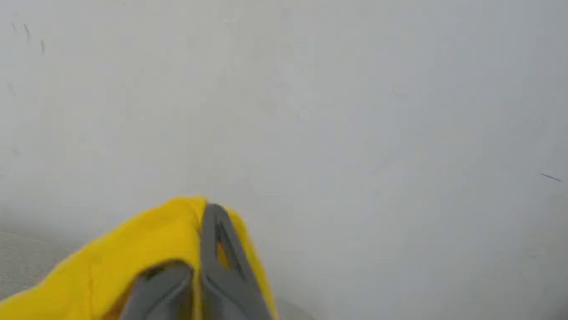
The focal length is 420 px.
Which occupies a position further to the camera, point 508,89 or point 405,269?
point 405,269

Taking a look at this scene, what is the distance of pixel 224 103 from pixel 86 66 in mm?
165

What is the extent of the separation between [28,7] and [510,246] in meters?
0.705

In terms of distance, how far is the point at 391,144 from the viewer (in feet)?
1.796

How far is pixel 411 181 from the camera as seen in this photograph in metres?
0.582

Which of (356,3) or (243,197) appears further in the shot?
(243,197)

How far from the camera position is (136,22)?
1.389ft

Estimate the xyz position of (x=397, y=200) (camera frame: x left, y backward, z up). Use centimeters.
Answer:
(-14.7, -59.7, -5.5)

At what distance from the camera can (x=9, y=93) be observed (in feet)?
1.452

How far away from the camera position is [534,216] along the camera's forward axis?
635mm

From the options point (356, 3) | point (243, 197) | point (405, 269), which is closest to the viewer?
point (356, 3)

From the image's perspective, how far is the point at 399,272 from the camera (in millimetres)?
673

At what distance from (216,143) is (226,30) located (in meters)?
0.141

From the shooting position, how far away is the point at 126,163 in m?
0.517

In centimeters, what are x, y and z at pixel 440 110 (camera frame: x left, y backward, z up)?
(-17.7, -52.9, 5.7)

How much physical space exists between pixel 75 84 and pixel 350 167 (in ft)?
1.169

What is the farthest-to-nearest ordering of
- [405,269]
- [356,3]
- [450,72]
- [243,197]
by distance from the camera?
[405,269]
[243,197]
[450,72]
[356,3]

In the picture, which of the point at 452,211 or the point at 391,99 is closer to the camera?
the point at 391,99

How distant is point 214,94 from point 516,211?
43.9cm

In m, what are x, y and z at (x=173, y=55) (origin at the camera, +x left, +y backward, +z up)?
(0.123, -0.448, 0.117)

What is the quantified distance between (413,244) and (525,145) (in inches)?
7.54

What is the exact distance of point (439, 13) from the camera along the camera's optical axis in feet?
1.534

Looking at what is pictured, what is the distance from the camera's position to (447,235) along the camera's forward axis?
2.102 ft
